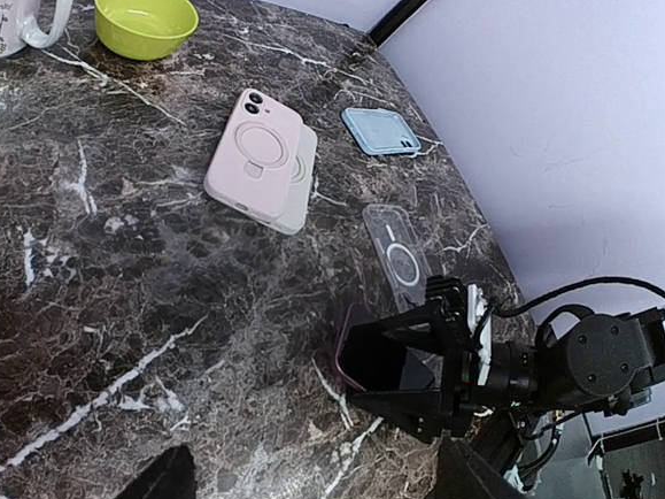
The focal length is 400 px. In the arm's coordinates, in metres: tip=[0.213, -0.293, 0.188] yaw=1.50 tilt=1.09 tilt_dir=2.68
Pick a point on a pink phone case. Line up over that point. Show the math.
Pink phone case: pixel (252, 167)
Spot straight below the gripper: (153, 462)
Error right in the picture ~ 0.042 m
Error up in the picture ~ 0.247 m
Picture right, in the arm's axes = (cos(yaw), sin(yaw)) = (cos(1.50), sin(1.50)) = (0.071, 0.997)
Picture up, in the arm's axes = (-sin(yaw), cos(yaw)) = (-0.997, 0.071)
Move = error right * picture right + error up * picture up = 0.042 * (0.071, 0.997) + 0.247 * (-0.997, 0.071) = (-0.243, 0.059) m
Target = tip + move = (0.213, -0.293) + (-0.243, 0.059) = (-0.030, -0.234) m
Distance to move = sqrt((-0.243)**2 + 0.059**2) = 0.250 m
Already lined up (within 0.02 m)? 0.250 >= 0.02, so no
